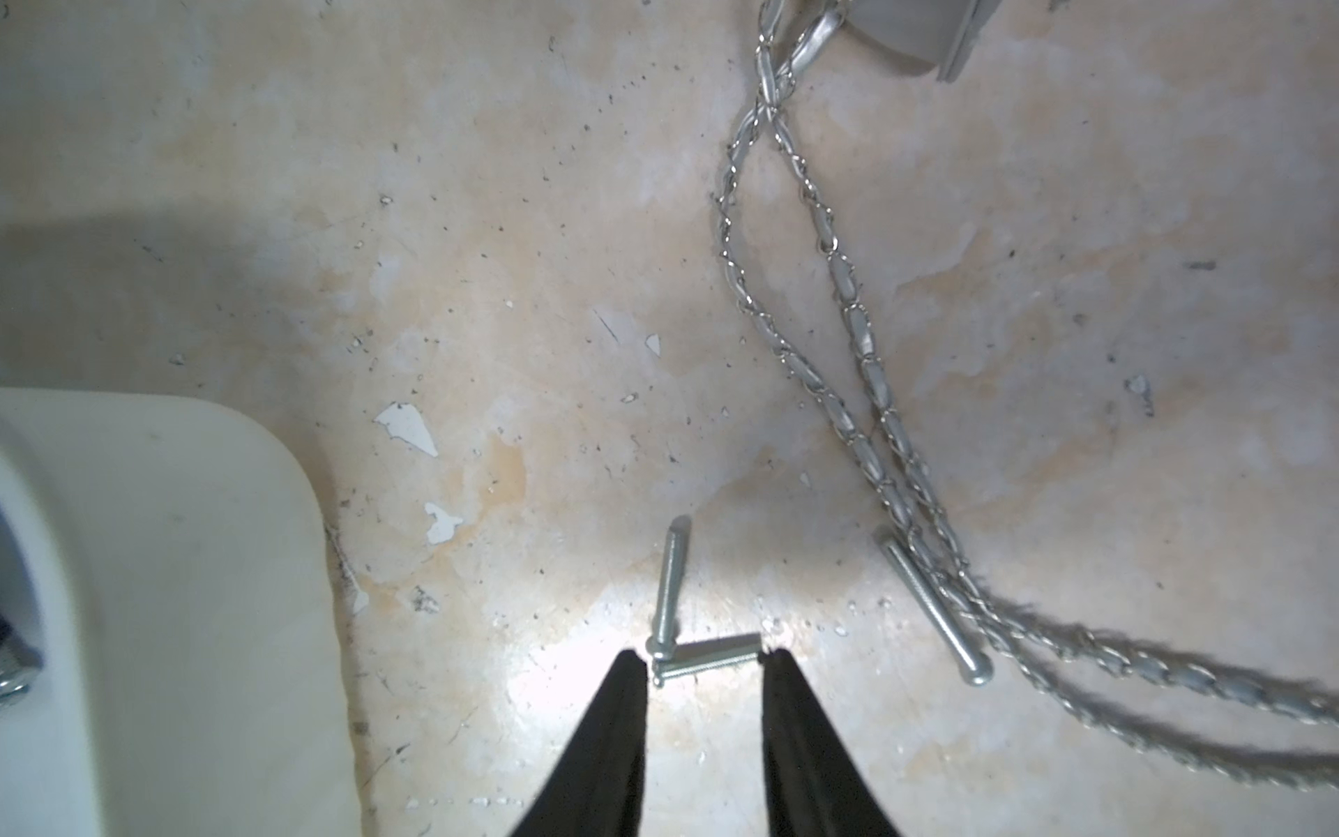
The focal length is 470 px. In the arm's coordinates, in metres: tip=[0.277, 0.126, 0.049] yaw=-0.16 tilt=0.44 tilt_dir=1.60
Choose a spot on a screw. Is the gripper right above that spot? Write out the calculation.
Screw: pixel (676, 538)
Going straight down, the gripper lands at: (690, 597)
Offset right in the picture ≈ -0.004 m
Offset up in the picture ≈ 0.016 m
Picture right, in the arm's axes = (cos(yaw), sin(yaw)) = (cos(-0.16), sin(-0.16)) = (0.987, -0.159)
Picture up, in the arm's axes = (-sin(yaw), cos(yaw)) = (0.159, 0.987)
Move = offset right × picture right + offset up × picture up = -0.004 × (0.987, -0.159) + 0.016 × (0.159, 0.987) = (-0.001, 0.016) m
Goal = tip + move = (0.277, 0.126) + (-0.001, 0.016) = (0.276, 0.142) m
Length of the move = √((-0.001)² + 0.016²) = 0.016 m
Lined up (within 0.02 m)? 0.016 < 0.02, so yes
